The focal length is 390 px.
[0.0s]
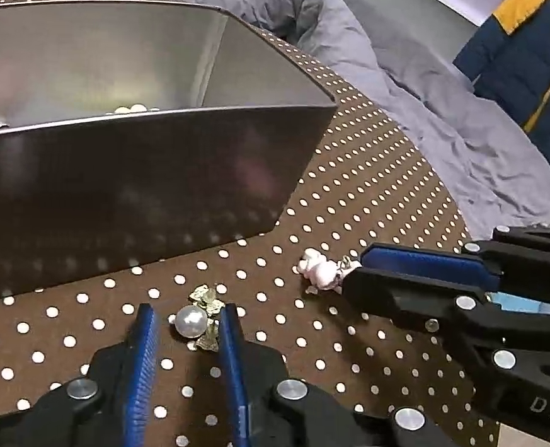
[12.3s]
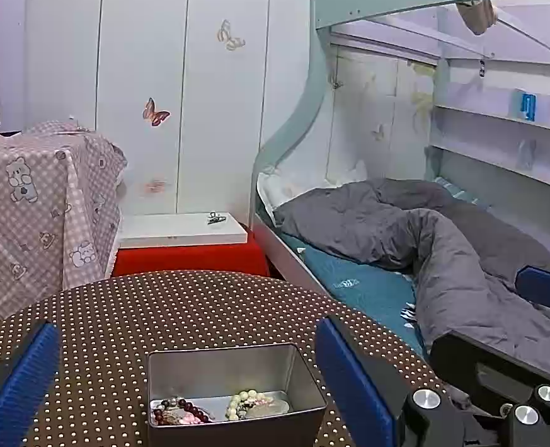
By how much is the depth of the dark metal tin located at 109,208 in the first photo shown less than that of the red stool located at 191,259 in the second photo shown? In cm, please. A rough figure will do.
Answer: 144 centimetres
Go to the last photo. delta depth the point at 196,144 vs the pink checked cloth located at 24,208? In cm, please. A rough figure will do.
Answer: 84 centimetres
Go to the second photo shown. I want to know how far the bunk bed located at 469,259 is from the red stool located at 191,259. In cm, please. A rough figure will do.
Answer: 104 centimetres
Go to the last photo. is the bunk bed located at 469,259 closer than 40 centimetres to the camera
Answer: No
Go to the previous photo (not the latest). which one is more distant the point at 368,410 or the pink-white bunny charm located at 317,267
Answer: The pink-white bunny charm located at 317,267
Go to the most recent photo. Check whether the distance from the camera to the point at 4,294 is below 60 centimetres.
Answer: No
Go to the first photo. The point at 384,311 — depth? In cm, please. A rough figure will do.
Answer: 14 centimetres
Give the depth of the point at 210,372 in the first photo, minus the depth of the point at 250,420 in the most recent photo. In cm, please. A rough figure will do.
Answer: -14 centimetres
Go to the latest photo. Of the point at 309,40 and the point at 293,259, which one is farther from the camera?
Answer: The point at 309,40
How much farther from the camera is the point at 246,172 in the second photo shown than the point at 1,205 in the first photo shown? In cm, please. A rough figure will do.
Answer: 180 centimetres
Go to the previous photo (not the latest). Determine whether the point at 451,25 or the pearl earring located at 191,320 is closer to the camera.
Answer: The pearl earring located at 191,320
